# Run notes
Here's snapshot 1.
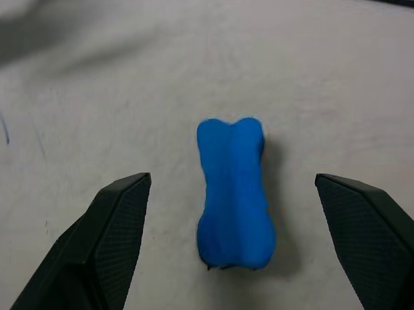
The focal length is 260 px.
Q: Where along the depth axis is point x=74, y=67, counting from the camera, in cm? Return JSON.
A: {"answer_cm": 19.7}
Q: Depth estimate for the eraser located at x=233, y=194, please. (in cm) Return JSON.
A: {"answer_cm": 12.1}
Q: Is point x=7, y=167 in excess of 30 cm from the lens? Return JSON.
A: {"answer": false}
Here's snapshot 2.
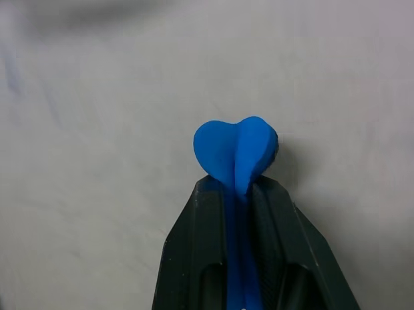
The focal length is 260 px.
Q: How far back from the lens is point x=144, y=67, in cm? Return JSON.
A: {"answer_cm": 13.5}
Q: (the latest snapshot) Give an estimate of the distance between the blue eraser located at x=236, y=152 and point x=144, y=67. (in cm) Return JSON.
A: {"answer_cm": 7.5}
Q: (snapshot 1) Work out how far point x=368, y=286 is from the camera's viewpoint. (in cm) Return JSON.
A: {"answer_cm": 7.1}
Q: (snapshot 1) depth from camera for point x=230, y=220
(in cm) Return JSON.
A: {"answer_cm": 11.5}
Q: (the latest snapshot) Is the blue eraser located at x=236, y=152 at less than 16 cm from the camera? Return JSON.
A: {"answer": true}
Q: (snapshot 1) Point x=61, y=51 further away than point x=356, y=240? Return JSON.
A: {"answer": true}
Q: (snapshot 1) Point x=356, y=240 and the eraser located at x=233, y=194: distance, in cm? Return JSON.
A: {"answer_cm": 5.5}
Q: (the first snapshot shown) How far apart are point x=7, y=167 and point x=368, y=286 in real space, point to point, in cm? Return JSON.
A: {"answer_cm": 19.8}
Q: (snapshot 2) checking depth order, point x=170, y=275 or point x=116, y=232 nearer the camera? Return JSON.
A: {"answer": "point x=170, y=275"}
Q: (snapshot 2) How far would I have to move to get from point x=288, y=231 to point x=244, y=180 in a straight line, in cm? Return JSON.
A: {"answer_cm": 2.5}
